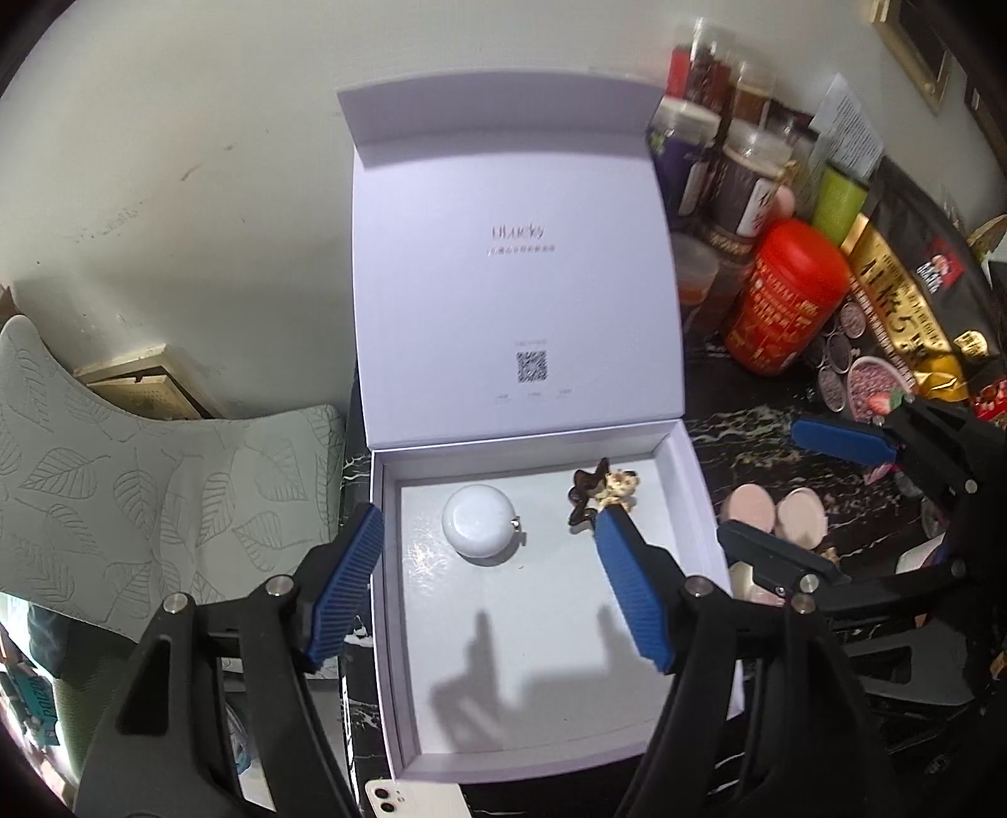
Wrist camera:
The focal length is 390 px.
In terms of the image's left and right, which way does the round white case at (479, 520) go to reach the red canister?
right
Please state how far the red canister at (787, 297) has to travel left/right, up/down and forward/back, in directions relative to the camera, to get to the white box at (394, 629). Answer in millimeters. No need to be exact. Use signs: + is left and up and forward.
[+334, -248, -43]
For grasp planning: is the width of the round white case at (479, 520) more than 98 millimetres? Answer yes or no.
no
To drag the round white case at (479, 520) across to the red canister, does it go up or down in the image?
up
